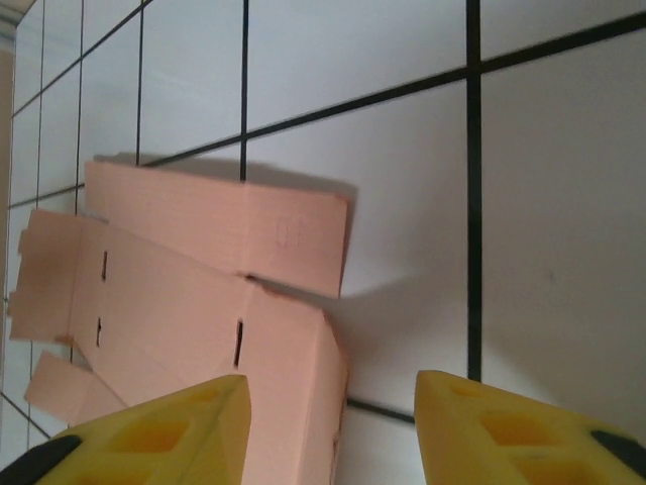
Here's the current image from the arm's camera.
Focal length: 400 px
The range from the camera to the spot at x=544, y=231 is 0.10 m.
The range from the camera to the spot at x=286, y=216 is 0.15 m.
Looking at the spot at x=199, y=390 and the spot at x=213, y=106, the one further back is the spot at x=213, y=106.
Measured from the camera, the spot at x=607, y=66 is 0.09 m away.
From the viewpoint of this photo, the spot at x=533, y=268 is 0.10 m away.
